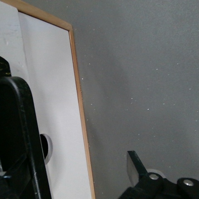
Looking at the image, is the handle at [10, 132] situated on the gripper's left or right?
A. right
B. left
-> B. left
